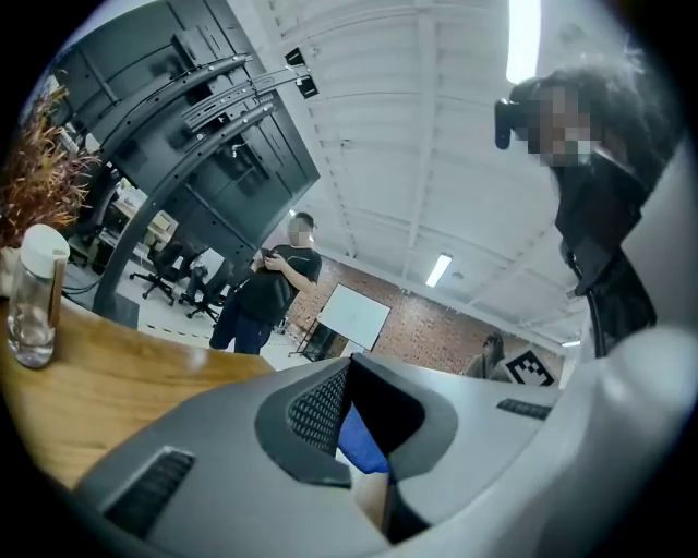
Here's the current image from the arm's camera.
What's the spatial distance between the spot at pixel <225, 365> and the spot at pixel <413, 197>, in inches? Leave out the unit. 103.9
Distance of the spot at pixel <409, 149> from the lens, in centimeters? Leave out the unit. 157.3
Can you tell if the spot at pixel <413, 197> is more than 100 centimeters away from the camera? yes
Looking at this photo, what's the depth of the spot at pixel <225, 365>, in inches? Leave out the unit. 14.3
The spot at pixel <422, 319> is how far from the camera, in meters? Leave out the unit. 3.907
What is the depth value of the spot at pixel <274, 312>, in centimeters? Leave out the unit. 102.5
